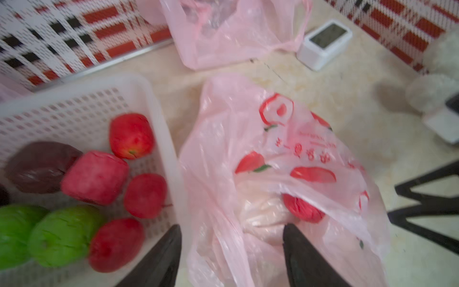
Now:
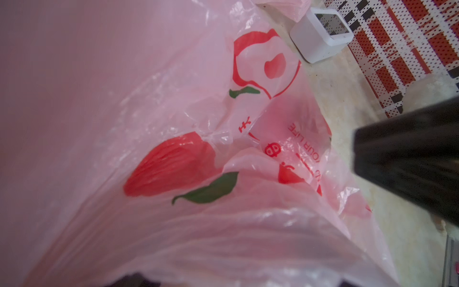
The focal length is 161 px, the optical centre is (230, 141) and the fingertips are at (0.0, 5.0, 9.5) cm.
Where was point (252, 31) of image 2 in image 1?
[265, 99]
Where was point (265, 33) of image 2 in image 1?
[272, 96]
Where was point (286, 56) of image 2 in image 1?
[285, 103]
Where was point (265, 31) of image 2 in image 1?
[272, 96]
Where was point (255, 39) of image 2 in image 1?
[268, 101]
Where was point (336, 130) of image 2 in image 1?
[347, 114]
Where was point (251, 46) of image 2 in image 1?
[268, 105]
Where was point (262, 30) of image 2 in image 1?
[270, 96]
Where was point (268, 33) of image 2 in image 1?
[274, 95]
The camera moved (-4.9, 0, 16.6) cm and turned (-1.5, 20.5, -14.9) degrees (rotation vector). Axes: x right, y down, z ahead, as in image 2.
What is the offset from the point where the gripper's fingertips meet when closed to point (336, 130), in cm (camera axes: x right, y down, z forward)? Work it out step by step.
Match in image 1: (347, 114)
Lens distortion: small
With the camera's turn undone = (347, 114) rotated by (1.5, -20.5, 14.9) degrees = (278, 134)
Disparity in x = 278 - 336 = -58 px
Pixels from centre = 278 - 230 = 48 px
Depth = (focal length * move right - pixels from centre * move ahead) / disparity = (161 * (-4.9) - 48 * 16.6) / (-58) = (-788.9 - 796.8) / (-58) = -1585.7 / (-58) = 27.3 cm
Right of the camera = (x - centre x) * depth / focal length = (336 - 230) * 27.3 / 161 = 18.0 cm
Down from the camera = (y - centre y) * depth / focal length = (130 - 141) * 27.3 / 161 = -1.9 cm
From the fingertips = (right, down, depth) - fingertips = (18.0, -1.9, 27.3) - (0.0, 5.0, 9.5) = (18.0, -6.9, 17.8) cm
If I closed now, would that point be between the fingertips? no
